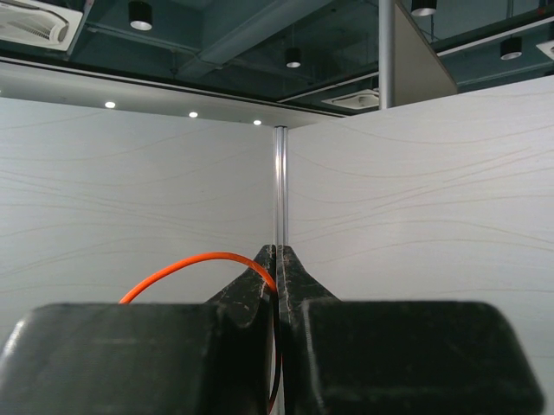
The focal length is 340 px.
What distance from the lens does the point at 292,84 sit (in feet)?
16.328

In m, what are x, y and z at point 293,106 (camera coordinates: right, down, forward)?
(0.211, -1.581, 5.181)

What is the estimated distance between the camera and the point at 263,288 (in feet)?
0.304

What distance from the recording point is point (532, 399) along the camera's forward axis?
29mm

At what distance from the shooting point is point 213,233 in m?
0.966

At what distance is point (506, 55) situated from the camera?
3.110 m

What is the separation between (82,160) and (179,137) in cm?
24.0

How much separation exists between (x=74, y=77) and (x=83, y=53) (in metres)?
0.292

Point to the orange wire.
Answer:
(211, 254)

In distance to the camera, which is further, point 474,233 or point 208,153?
point 208,153

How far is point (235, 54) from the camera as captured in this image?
3.891 metres

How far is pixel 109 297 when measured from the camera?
822 mm

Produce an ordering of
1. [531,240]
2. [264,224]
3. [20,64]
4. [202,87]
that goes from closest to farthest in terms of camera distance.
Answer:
[531,240], [264,224], [20,64], [202,87]

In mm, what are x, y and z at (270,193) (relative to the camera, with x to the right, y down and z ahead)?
(-27, -53, 1062)

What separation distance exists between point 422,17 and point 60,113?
12.139 feet

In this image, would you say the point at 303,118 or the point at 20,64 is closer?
the point at 20,64

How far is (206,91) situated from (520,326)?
456.2 cm

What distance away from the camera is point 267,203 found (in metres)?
1.059
